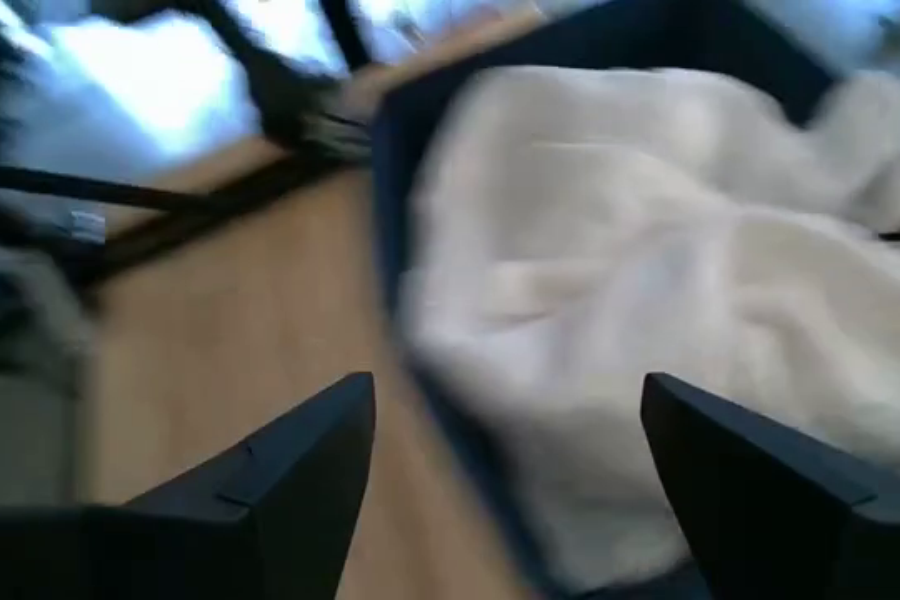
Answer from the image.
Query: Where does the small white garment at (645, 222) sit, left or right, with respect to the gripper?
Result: right
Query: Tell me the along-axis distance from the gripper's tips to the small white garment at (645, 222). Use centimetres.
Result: 23.5 centimetres
